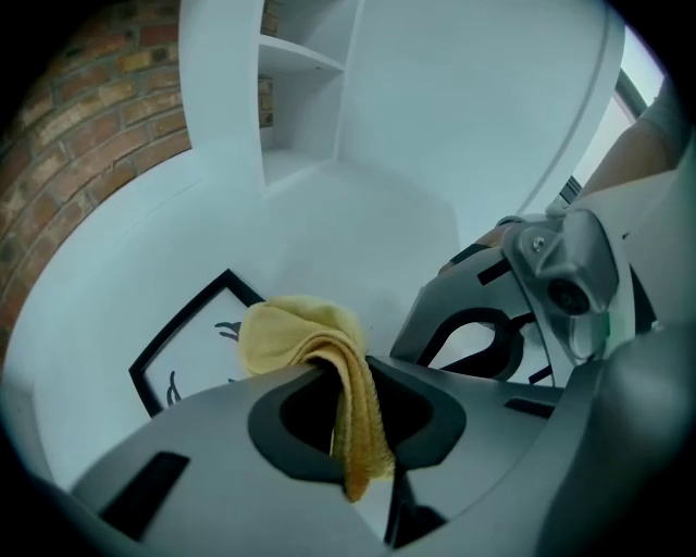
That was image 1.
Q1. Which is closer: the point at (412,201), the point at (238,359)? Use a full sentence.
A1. Comparing the point at (412,201) with the point at (238,359), the nearer to the camera is the point at (238,359).

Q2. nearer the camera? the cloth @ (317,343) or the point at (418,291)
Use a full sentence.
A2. Checking the cloth @ (317,343) against the point at (418,291), the one with less depth is the cloth @ (317,343).

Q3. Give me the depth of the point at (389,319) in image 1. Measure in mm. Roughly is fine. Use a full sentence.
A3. The distance from the camera to the point at (389,319) in image 1 comes out to 160 mm.

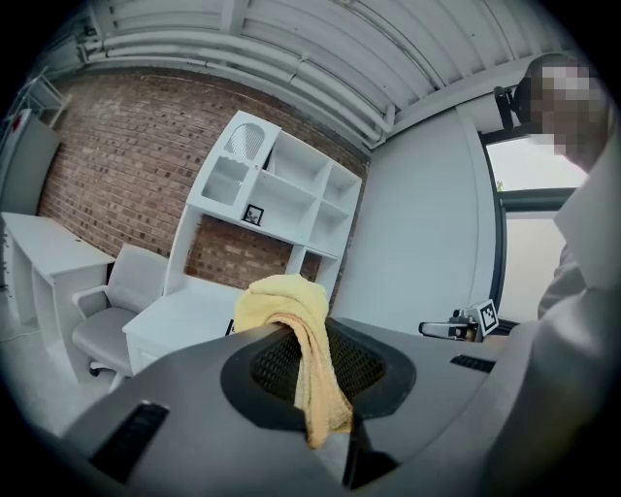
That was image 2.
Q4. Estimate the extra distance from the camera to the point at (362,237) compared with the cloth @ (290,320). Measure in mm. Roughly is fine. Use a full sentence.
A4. The camera's distance to the point at (362,237) is greater than its distance to the cloth @ (290,320) by 1310 mm.

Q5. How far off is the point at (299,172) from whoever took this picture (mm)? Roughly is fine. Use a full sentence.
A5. From the lens, the point at (299,172) is about 1091 mm away.

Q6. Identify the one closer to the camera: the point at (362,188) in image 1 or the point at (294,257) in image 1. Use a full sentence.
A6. Of the point at (362,188) in image 1 and the point at (294,257) in image 1, the shallower in depth is the point at (294,257) in image 1.

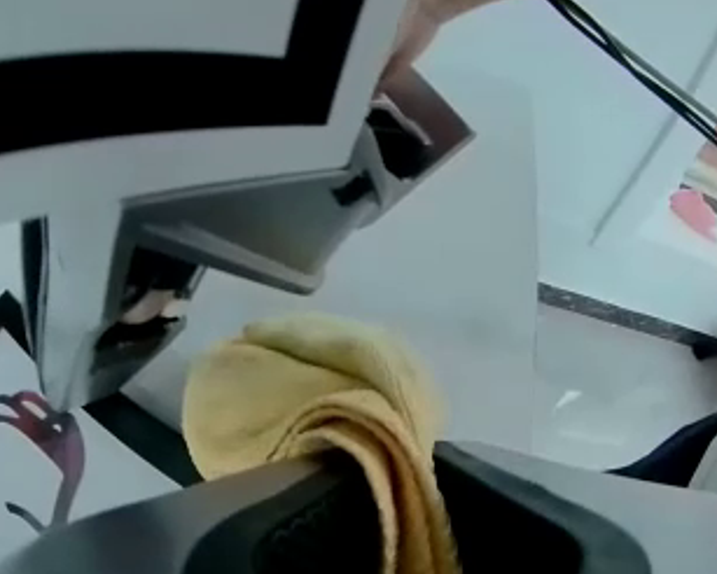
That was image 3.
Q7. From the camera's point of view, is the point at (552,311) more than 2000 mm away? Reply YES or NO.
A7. NO

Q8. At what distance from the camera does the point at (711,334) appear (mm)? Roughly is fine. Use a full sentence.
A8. Along the camera's viewing axis, the point at (711,334) is 952 mm out.

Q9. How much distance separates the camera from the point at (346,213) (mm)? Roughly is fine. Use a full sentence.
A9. From the lens, the point at (346,213) is about 88 mm away.

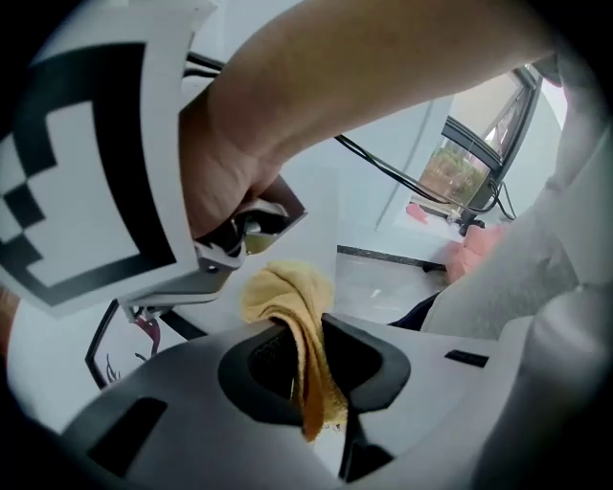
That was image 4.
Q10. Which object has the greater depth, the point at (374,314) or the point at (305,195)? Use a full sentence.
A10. Of the point at (374,314) and the point at (305,195), the one with the larger depth is the point at (374,314).

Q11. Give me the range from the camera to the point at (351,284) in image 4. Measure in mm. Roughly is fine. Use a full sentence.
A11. Seen from the camera, the point at (351,284) in image 4 lies at a depth of 1066 mm.

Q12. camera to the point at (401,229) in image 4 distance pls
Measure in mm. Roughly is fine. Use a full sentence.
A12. The z-distance from the camera to the point at (401,229) in image 4 is 932 mm.

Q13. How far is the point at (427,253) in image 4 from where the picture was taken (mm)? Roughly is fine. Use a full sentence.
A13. The point at (427,253) in image 4 has a depth from the camera of 1063 mm.

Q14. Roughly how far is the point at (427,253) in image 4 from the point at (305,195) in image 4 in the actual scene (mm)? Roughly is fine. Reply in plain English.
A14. Straight-line distance, the point at (427,253) in image 4 to the point at (305,195) in image 4: 1330 mm.

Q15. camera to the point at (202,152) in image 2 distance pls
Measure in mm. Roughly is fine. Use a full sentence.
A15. The z-distance from the camera to the point at (202,152) in image 2 is 839 mm.

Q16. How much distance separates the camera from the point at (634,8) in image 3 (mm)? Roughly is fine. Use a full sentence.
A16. The z-distance from the camera to the point at (634,8) in image 3 is 416 mm.

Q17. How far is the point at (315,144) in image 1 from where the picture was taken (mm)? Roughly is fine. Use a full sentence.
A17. Measured from the camera, the point at (315,144) in image 1 is 385 mm away.

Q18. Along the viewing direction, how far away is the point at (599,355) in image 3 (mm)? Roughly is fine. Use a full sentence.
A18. Seen from the camera, the point at (599,355) in image 3 lies at a depth of 1037 mm.

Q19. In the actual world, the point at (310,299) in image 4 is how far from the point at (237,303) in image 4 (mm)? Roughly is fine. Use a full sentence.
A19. A straight line from the point at (310,299) in image 4 to the point at (237,303) in image 4 would be 88 mm long.

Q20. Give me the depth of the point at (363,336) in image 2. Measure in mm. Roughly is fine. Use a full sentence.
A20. The estimated depth of the point at (363,336) in image 2 from the camera is 74 mm.

